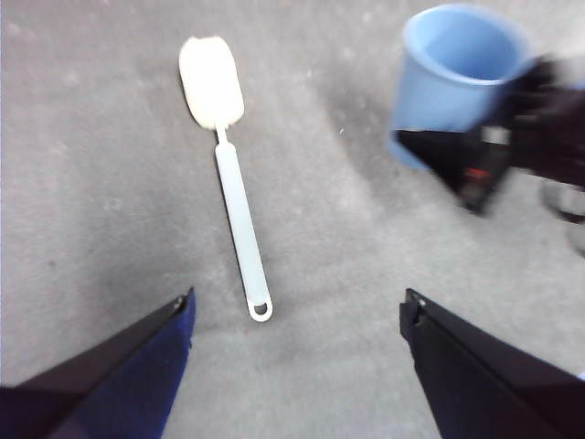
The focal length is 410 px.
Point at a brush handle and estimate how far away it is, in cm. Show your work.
Position in the image: (232, 185)
Endpoints: (223, 140), (263, 320)
Size in the image = sqrt((263 - 223)^2 + (320 - 140)^2) = 184 px
True size ≈ 17.2 cm
Depth = focal length * true size / size in the image = 410 * 17.2 / 184 = 38.3 cm
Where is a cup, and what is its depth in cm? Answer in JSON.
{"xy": [466, 54], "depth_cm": 35.0}
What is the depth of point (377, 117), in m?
0.503
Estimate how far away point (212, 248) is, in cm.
36.3
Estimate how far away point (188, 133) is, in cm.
42.0
